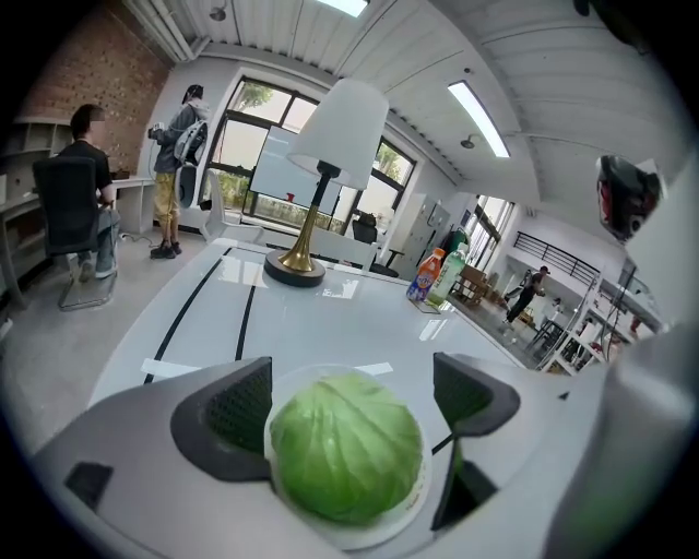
- please estimate depth for pixel column 407, row 249
- 290 cm
- Would pixel column 454, row 187 be more than 200 cm from the camera in this shot? Answer yes or no.
- yes
- How far does pixel column 438, row 298 lie from the point of view of this shot?
- 48 cm
- What's the camera's distance to pixel column 474, row 144?
- 172 cm
